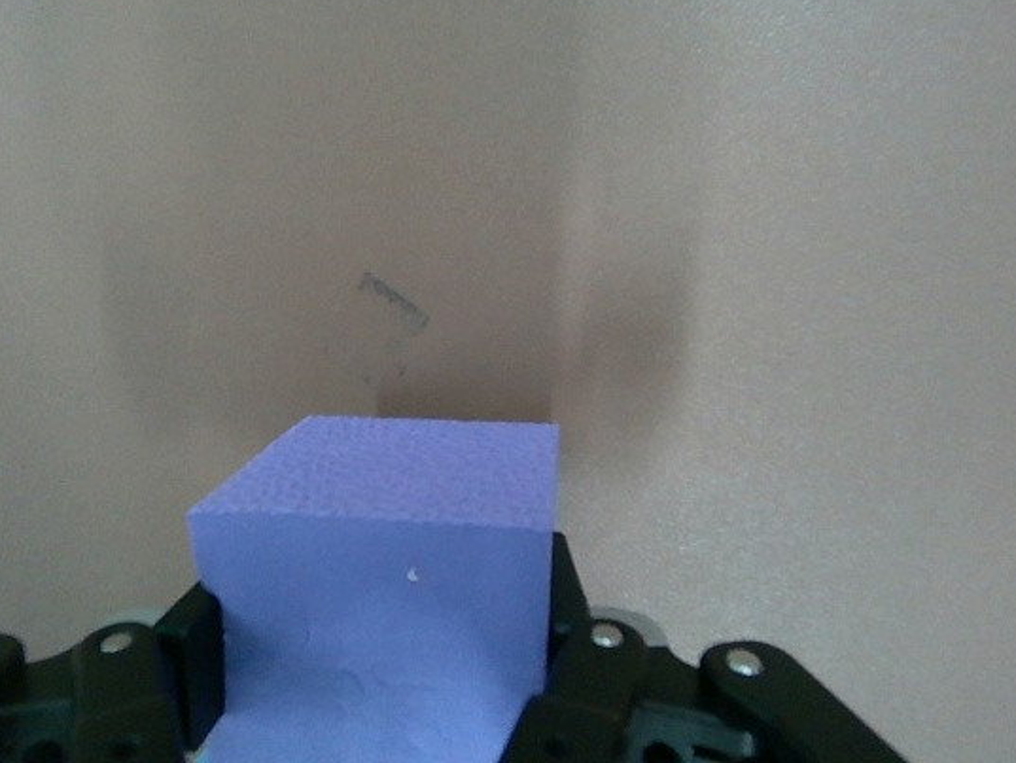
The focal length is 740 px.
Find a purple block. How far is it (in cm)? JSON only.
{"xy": [373, 555], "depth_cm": 11.2}
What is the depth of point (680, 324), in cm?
17.2
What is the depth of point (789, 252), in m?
0.166
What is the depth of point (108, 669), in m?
0.105
